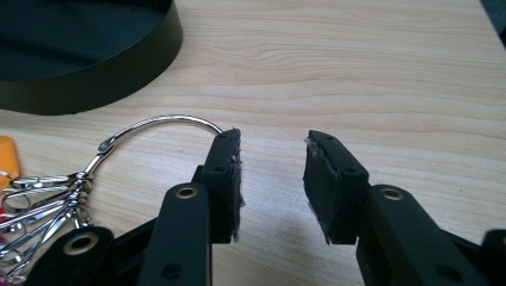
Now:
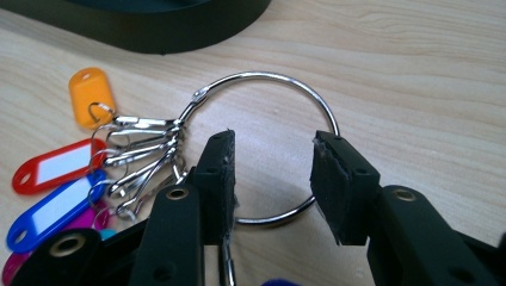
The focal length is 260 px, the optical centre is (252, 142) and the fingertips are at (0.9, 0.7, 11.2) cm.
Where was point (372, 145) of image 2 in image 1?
[271, 166]
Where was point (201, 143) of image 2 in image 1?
[108, 191]
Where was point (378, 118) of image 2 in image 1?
[276, 140]
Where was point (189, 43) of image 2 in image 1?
[102, 98]
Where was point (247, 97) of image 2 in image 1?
[154, 140]
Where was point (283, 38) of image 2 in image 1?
[189, 83]
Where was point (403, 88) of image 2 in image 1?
[297, 110]
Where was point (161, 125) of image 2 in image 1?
[64, 181]
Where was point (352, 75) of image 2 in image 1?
[251, 106]
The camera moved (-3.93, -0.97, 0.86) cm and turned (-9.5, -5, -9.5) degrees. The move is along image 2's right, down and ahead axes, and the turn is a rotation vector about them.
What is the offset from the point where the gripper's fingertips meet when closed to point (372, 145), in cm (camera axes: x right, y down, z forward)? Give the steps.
In image 1: (271, 166)
Lens distortion: small
Corrected for the turn = (271, 166) rotated by (9.5, 5, 9.5) degrees = (293, 128)
Shift in x = 293 − 372 = -79 px
Pixels from centre = 293 − 252 = 41 px
Depth = (focal length × move right − pixels from centre × move ahead) / shift = (260 × (-3.93) − 41 × 0.86) / (-79) = (-1021.8 − 35.26) / (-79) = -1057.06 / (-79) = 13.4 cm
Right of the camera = (x − centre x) × depth / focal length = (372 − 252) × 13.4 / 260 = 6.2 cm
Down from the camera = (y − centre y) × depth / focal length = (145 − 142) × 13.4 / 260 = 0.2 cm
From the fingertips = (right, down, depth) − fingertips = (6.2, 0.2, 13.4) − (0.9, 0.7, 11.2) = (5.3, -0.5, 2.2) cm
Would the fingertips close on that exact spot? no
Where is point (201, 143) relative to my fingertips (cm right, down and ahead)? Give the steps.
In image 1: (108, 191)
Lens distortion: small
Corrected for the turn = (108, 191) rotated by (9.5, 5, 9.5) degrees = (135, 125)
Shift in x = 135 − 201 = -66 px
Pixels from centre = 135 − 252 = -117 px
Depth = (focal length × move right − pixels from centre × move ahead) / shift = (260 × (-3.93) − (-117) × 0.86) / (-66) = (-1021.8 − (-100.62)) / (-66) = -921.18 / (-66) = 14.0 cm
Right of the camera = (x − centre x) × depth / focal length = (201 − 252) × 14.0 / 260 = -2.7 cm
Down from the camera = (y − centre y) × depth / focal length = (143 − 142) × 14.0 / 260 = 0.1 cm
From the fingertips = (right, down, depth) − fingertips = (-2.7, 0.1, 14.0) − (0.9, 0.7, 11.2) = (-3.6, -0.6, 2.8) cm
Would the fingertips close on that exact spot? no
